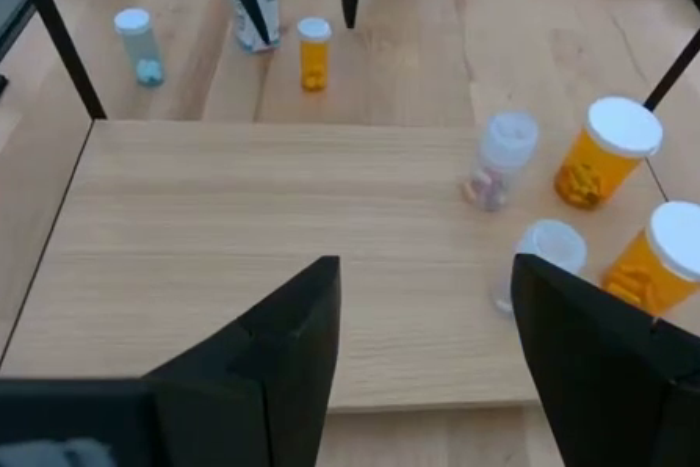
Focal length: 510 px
1. When shrinking the frame from the right edge only, which survives the crop longest, the pale blue bottle near (132, 21) or the translucent cap near (508, 143)? Return JSON.
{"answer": "the pale blue bottle"}
2. Camera's view: is rightward or leftward the way to push the translucent cap near (508, 143) so it ends up touching the pale blue bottle near (132, 21)? Return JSON.
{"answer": "leftward"}
3. With the least rotation, the arm should get the white cap near (692, 240) off the edge of the image. Should the camera yaw right or left? Return JSON.
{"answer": "left"}
4. If you stood in front of the camera facing into its lens, which hand would be on the side of the white cap near (692, 240): right or left? Return JSON.
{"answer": "left"}
5. Which wording, closer to or farther from, turns 'the white cap near (692, 240) is ___ the lens than the pale blue bottle near (132, 21)' into a correct statement? Return JSON.
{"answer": "closer to"}
6. Suppose we store range-from-camera for the white cap near (692, 240) and the pale blue bottle near (132, 21). Which gets the minimum of the two ranges, the white cap near (692, 240) or the pale blue bottle near (132, 21)? Return JSON.
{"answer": "the white cap"}
